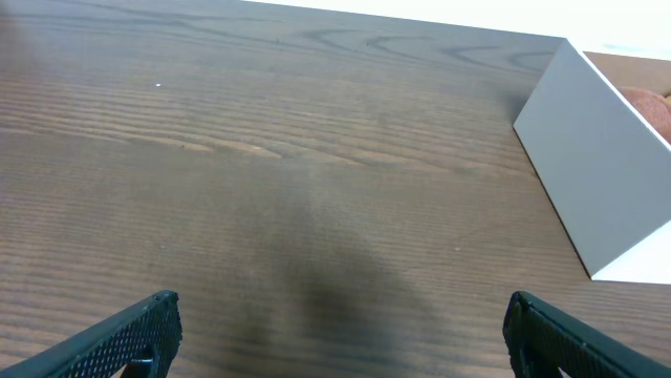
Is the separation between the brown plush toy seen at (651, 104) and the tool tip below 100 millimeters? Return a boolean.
False
